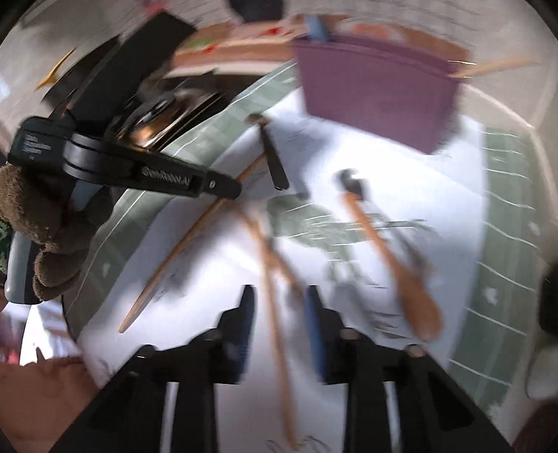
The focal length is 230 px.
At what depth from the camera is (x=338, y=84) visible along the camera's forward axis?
0.204m

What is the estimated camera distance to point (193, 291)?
0.577ft

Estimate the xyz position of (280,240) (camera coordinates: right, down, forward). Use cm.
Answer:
(0.2, 1.2, 18.9)

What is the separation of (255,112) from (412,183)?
0.221 m

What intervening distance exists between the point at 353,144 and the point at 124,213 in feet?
0.914

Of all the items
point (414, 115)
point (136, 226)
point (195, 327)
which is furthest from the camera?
point (136, 226)

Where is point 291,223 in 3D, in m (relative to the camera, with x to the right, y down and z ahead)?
(0.011, -0.003, 0.197)

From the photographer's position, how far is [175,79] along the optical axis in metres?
0.476

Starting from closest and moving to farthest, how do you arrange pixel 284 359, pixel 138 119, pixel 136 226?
pixel 284 359
pixel 136 226
pixel 138 119

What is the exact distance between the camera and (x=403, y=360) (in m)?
0.059

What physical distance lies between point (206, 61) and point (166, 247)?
569 millimetres

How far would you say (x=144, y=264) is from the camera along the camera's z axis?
197mm

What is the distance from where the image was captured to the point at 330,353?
6.7 centimetres

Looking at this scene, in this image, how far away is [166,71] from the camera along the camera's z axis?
1.854 ft

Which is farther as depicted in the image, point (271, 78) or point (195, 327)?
point (271, 78)

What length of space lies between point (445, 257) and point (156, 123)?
1.393ft

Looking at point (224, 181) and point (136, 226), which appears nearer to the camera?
point (224, 181)

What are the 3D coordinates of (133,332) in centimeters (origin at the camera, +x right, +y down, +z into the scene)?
(-14.0, 10.0, 16.4)

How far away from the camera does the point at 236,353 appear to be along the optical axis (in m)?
0.071

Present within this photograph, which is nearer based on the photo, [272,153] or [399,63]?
[399,63]

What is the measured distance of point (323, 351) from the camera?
0.068 m

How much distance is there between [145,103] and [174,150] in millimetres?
209

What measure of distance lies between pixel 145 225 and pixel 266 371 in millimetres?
191
